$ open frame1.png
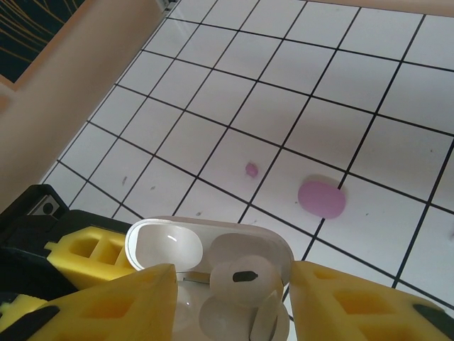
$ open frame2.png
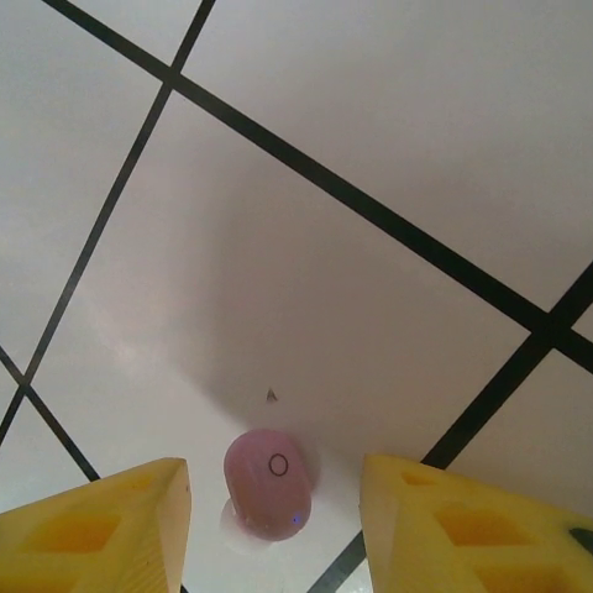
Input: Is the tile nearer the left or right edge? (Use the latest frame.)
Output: right
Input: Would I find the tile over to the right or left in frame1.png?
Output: right
